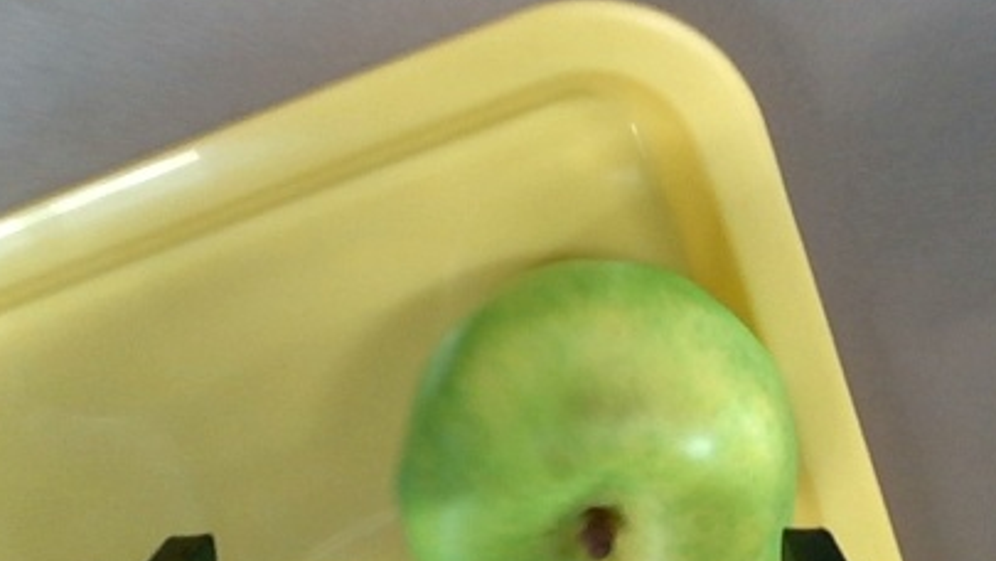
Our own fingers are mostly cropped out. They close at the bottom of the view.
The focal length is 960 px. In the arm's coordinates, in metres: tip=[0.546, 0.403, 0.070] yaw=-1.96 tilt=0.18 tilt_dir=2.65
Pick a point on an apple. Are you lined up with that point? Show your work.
Apple: pixel (598, 463)
Spot straight below the gripper: (503, 531)
Error right in the picture ≈ 0.017 m
Error up in the picture ≈ 0.012 m
Picture right, in the arm's axes = (cos(yaw), sin(yaw)) = (cos(-1.96), sin(-1.96)) = (-0.379, -0.925)
Picture up, in the arm's axes = (-sin(yaw), cos(yaw)) = (0.925, -0.379)
Move = error right × picture right + error up × picture up = 0.017 × (-0.379, -0.925) + 0.012 × (0.925, -0.379) = (0.005, -0.020) m
Target = tip + move = (0.546, 0.403) + (0.005, -0.020) = (0.551, 0.383) m
Distance to move = √(0.005² + (-0.020)²) = 0.021 m
Lined up (within 0.02 m)? 0.021 ≥ 0.02, so no
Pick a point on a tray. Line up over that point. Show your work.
Tray: pixel (173, 348)
Spot straight below the gripper: (503, 531)
Error right in the picture ≈ -0.079 m
Error up in the picture ≈ 0.011 m
Picture right, in the arm's axes = (cos(yaw), sin(yaw)) = (cos(-1.96), sin(-1.96)) = (-0.379, -0.925)
Picture up, in the arm's axes = (-sin(yaw), cos(yaw)) = (0.925, -0.379)
Move = error right × picture right + error up × picture up = -0.079 × (-0.379, -0.925) + 0.011 × (0.925, -0.379) = (0.040, 0.069) m
Target = tip + move = (0.546, 0.403) + (0.040, 0.069) = (0.586, 0.472) m
Distance to move = √(0.040² + 0.069²) = 0.080 m
Already lined up (within 0.02 m)? 0.080 ≥ 0.02, so no
